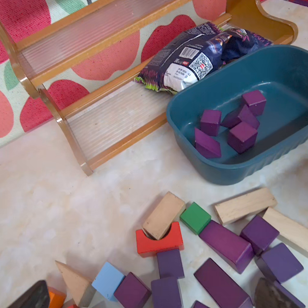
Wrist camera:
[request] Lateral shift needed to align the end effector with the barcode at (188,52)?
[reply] 6.9 cm right
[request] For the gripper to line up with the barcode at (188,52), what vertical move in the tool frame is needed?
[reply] 10.2 cm up
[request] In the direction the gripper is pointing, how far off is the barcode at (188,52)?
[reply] 34.5 cm
